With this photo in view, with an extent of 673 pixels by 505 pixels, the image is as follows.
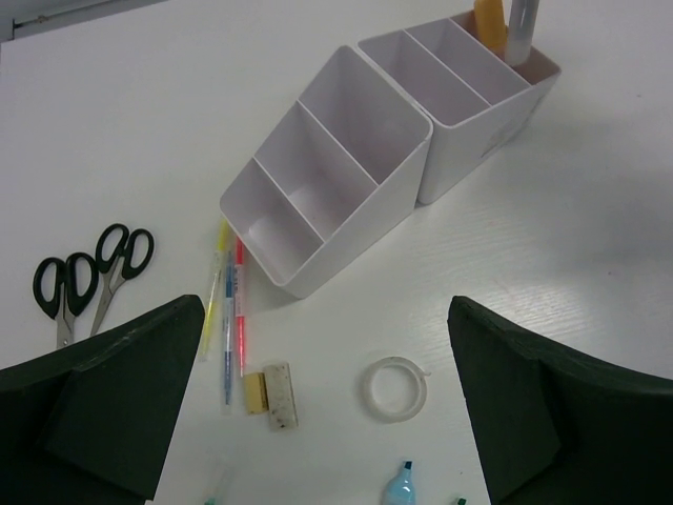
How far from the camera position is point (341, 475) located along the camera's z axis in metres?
0.33

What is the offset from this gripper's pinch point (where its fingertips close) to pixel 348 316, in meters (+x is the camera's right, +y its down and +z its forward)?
(0.014, 0.035, 0.214)

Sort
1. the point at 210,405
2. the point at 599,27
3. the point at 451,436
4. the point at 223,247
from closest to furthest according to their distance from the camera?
the point at 451,436 < the point at 210,405 < the point at 223,247 < the point at 599,27

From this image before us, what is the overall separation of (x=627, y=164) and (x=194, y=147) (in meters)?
0.42

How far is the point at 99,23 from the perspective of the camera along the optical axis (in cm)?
49.0

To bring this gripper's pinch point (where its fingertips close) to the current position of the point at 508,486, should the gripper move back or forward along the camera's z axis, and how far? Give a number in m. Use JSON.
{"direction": "back", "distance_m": 0.051}

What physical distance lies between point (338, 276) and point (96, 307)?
23.4 cm

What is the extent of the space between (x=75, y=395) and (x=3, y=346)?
41.3 cm

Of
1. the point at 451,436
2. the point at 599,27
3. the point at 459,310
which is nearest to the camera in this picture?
the point at 459,310

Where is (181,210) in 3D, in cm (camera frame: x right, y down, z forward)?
(-15.8, -4.7, 40.8)

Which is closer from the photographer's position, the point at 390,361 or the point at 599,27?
the point at 390,361

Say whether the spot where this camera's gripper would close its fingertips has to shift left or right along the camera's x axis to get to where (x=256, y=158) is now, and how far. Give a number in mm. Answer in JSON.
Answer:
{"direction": "left", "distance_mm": 58}

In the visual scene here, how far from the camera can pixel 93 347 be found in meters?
0.10

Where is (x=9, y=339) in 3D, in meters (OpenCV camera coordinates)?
(-0.316, 0.078, 0.389)

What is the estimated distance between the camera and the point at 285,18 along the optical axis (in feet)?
1.51

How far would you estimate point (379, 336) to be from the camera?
356 mm

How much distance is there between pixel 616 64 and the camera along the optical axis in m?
0.40

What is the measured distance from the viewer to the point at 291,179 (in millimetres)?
376

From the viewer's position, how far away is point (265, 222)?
39.0 centimetres

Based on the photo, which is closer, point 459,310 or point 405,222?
point 459,310

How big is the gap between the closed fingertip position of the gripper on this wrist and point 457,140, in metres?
0.18

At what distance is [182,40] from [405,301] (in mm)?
389

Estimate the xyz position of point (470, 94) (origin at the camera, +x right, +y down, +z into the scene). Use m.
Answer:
(0.092, -0.114, 0.286)

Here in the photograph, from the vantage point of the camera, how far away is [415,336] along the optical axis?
353mm

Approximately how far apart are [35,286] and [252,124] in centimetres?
26.6

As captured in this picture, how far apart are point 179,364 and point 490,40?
1.153ft
